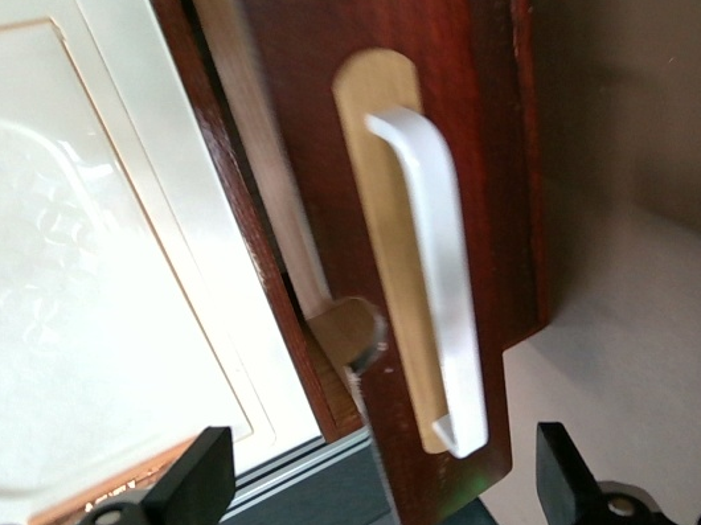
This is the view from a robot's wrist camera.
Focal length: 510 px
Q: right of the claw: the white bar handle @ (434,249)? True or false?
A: True
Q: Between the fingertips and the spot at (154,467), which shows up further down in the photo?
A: The spot at (154,467)
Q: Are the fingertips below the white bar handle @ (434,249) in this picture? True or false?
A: True
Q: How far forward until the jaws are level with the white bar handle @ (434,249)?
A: Approx. 2.7 cm
